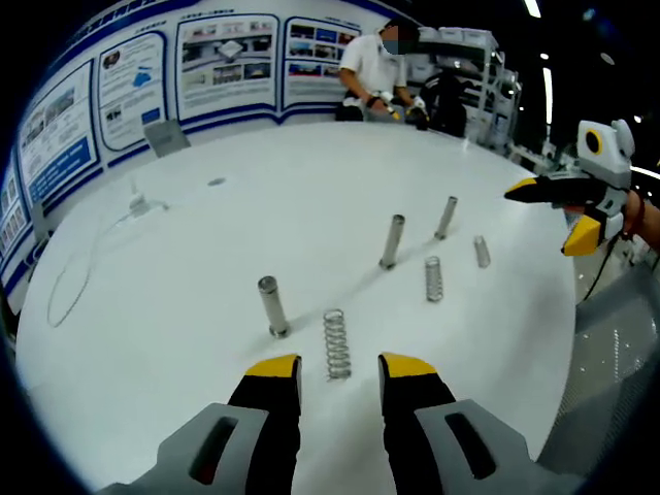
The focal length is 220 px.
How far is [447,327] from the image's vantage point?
0.17 metres

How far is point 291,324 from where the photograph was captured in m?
0.17

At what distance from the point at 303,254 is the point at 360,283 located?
0.07m

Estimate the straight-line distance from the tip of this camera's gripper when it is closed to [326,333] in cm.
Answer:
4.7

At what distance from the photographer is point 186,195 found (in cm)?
33.8

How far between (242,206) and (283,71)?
2146 millimetres

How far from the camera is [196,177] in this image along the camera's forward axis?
40.6 centimetres

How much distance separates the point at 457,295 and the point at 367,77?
1491mm

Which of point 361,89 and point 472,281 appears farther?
point 361,89

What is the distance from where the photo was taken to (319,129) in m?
0.84

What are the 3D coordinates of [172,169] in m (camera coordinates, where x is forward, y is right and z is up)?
(0.478, -0.481, 0.245)

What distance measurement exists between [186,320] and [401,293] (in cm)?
20.0

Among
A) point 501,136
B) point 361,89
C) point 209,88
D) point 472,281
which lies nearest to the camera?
point 472,281

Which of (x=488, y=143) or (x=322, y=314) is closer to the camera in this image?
(x=322, y=314)

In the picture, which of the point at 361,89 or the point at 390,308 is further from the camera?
the point at 361,89

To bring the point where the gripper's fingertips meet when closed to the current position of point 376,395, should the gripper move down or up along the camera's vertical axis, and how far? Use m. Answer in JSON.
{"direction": "down", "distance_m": 0.039}

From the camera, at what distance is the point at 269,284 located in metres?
0.12

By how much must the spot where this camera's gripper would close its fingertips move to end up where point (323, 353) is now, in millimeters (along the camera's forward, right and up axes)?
(33, -13, -15)

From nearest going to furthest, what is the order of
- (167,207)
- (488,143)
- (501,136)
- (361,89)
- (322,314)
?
(322,314), (167,207), (361,89), (488,143), (501,136)

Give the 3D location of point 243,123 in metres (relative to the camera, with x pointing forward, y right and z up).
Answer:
(1.704, -0.885, 1.247)

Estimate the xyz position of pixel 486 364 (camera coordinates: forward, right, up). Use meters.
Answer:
(0.134, 0.127, -0.094)

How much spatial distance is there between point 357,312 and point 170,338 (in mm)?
167

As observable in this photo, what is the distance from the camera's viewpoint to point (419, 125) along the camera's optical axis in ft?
3.88

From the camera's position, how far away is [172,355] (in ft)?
0.42

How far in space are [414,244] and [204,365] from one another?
0.25 metres

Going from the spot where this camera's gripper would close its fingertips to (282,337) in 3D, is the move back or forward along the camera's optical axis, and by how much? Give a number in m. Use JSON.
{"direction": "forward", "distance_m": 0.040}

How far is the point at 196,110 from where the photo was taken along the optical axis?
1327 millimetres
